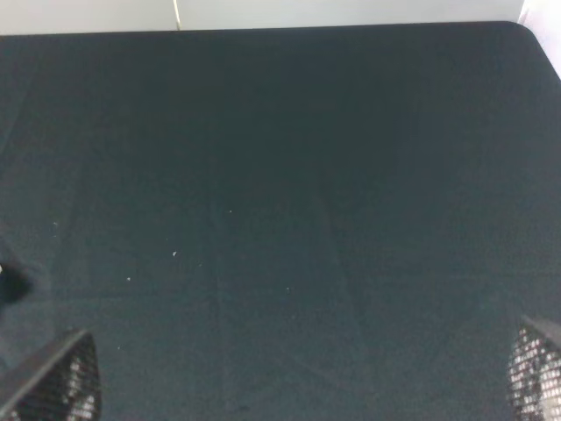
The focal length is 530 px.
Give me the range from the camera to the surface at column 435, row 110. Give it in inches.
~21.0 inches
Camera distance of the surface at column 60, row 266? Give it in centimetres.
~42.5 centimetres
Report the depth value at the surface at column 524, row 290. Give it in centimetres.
~40.2 centimetres
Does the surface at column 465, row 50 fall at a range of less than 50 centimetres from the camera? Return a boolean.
false
